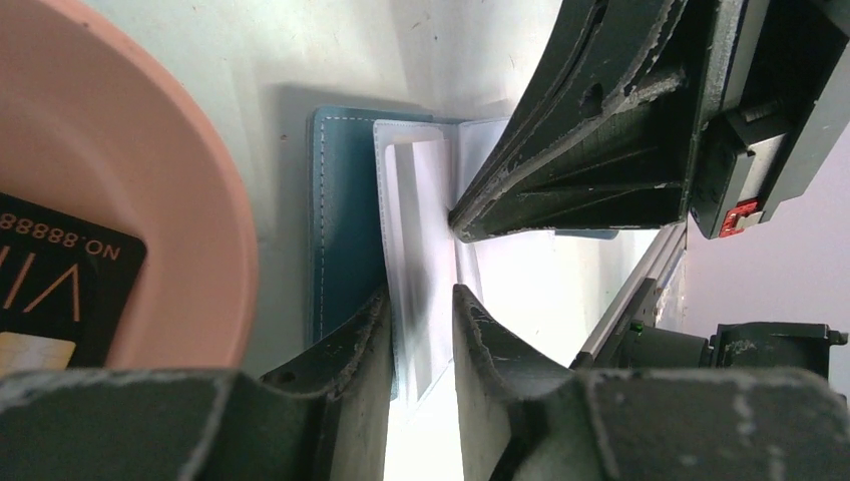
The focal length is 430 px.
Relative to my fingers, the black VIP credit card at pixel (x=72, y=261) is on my left.
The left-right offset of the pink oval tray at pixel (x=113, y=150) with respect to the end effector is 0.056 meters to the left.
